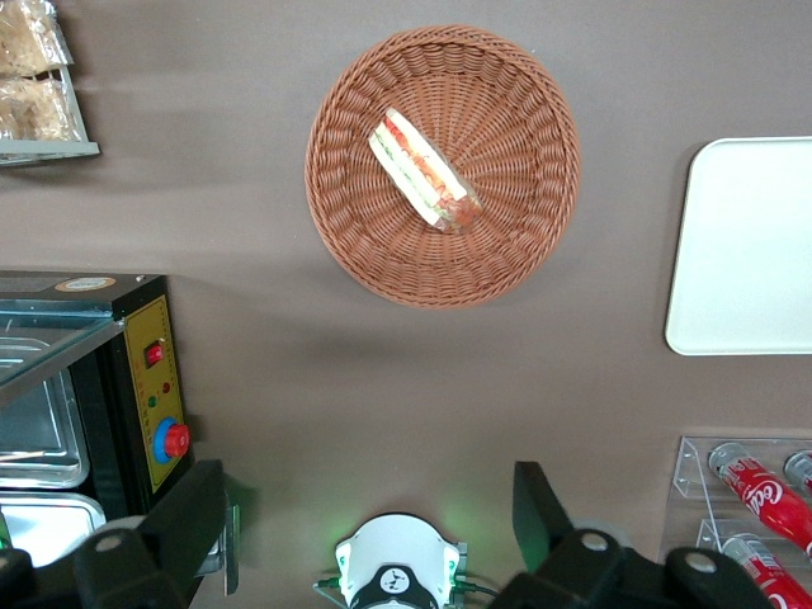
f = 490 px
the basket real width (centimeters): 29.1
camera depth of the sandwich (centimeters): 48.4
